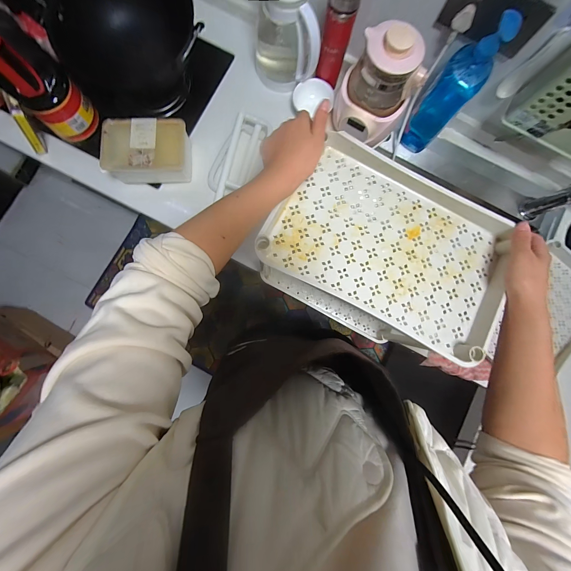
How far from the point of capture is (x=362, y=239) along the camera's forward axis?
0.418m

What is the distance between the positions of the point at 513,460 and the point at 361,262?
0.292 m

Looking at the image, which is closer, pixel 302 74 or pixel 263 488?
pixel 263 488

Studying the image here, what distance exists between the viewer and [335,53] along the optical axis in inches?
23.68

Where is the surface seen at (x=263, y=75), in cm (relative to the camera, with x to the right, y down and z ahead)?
(-5.7, -54.2, 69.1)

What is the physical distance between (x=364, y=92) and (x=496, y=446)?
65.3cm

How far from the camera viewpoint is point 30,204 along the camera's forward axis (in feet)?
4.404

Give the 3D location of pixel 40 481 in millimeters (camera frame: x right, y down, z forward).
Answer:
(-122, 98, 134)

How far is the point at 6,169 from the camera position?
4.048ft

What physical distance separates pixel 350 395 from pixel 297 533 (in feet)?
0.438

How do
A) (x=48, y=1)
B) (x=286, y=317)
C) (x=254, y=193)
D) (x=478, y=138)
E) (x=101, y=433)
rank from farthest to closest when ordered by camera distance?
(x=286, y=317) > (x=478, y=138) > (x=48, y=1) > (x=254, y=193) > (x=101, y=433)

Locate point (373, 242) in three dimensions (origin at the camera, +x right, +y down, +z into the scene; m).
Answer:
(0.138, -0.067, 0.419)

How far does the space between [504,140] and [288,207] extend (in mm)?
666

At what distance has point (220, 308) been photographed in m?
1.341

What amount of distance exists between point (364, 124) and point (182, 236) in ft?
1.777

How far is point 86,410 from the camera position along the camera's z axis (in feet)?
0.535

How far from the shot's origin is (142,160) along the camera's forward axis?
583 mm

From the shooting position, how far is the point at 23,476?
133 millimetres

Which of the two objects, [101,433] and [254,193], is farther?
[254,193]

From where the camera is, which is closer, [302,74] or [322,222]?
[322,222]

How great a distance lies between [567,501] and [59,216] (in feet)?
6.419

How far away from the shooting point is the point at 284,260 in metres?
0.397

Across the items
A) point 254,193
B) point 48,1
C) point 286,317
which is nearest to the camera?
point 254,193
